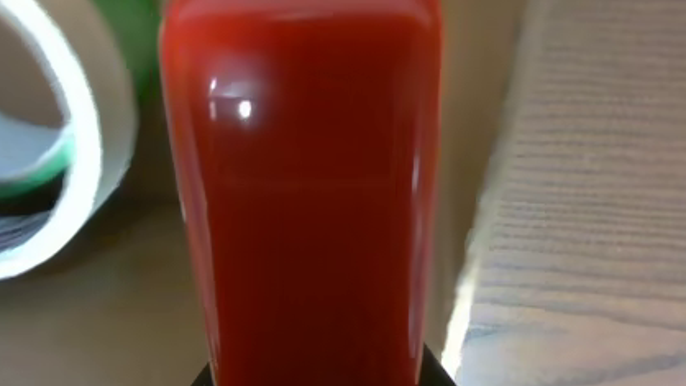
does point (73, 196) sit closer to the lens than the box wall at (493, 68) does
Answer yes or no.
yes
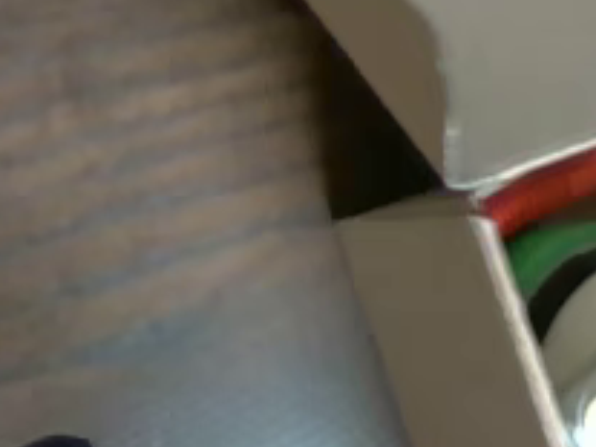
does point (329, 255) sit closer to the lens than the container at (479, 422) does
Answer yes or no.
no
